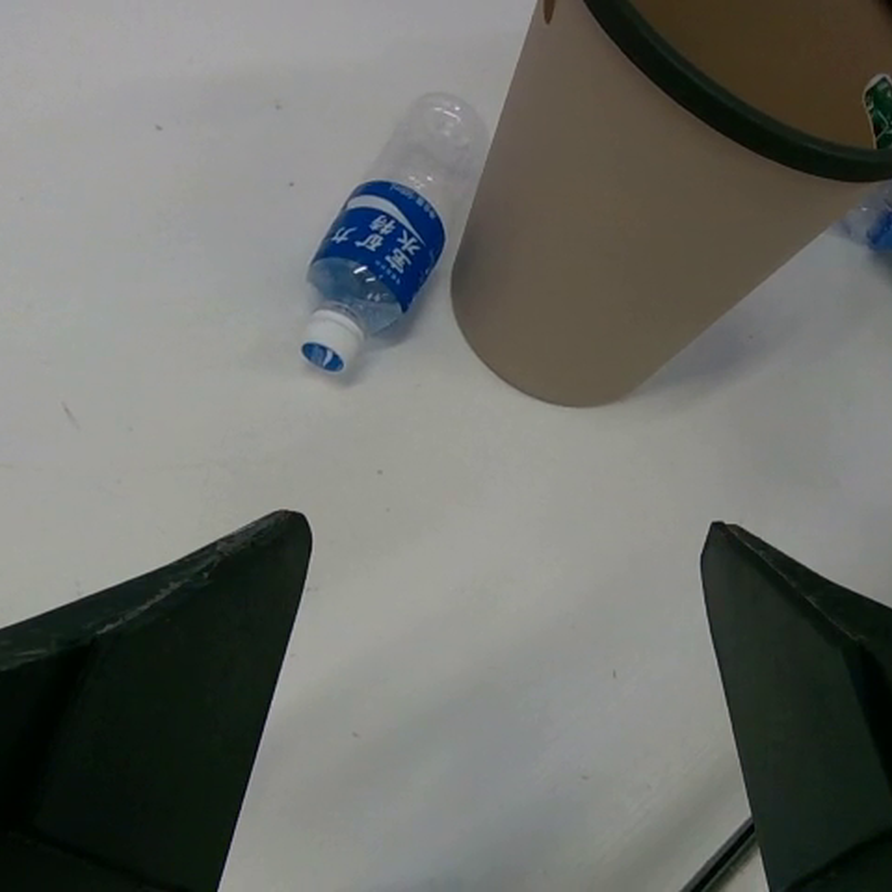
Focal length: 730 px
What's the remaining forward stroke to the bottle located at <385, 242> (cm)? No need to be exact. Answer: approx. 27cm
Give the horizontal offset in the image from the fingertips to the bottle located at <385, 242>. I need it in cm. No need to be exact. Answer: left: 8cm
